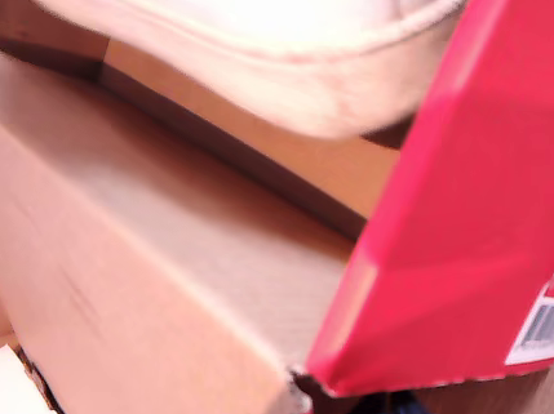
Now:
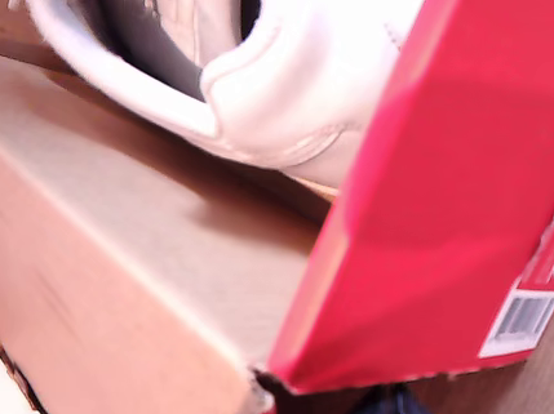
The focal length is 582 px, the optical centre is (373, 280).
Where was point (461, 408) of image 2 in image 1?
out of view
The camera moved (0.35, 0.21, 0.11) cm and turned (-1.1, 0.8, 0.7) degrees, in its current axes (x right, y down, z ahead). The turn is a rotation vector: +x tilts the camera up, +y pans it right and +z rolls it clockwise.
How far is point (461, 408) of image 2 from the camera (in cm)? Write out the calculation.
Match in image 1: out of view, so can't triangulate
Estimated depth ≈ 20.3 cm
